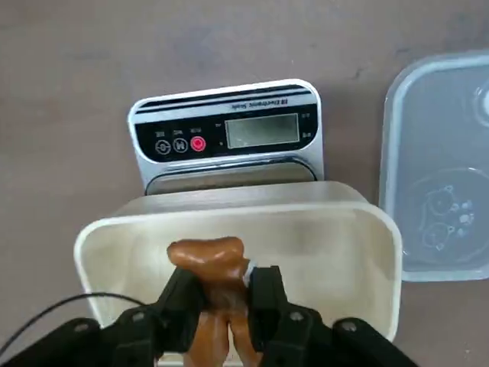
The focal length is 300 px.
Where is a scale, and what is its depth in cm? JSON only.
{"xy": [229, 134], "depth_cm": 22.5}
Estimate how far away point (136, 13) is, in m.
0.216
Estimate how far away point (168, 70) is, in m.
0.228
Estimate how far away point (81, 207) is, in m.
0.279
